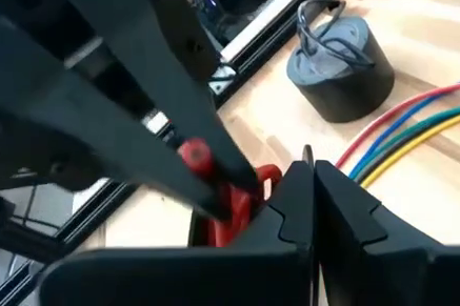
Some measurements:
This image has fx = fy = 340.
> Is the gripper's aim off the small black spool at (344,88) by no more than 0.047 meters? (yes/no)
No
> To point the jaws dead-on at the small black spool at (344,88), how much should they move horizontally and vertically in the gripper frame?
Right by 0.055 meters and down by 0.045 meters
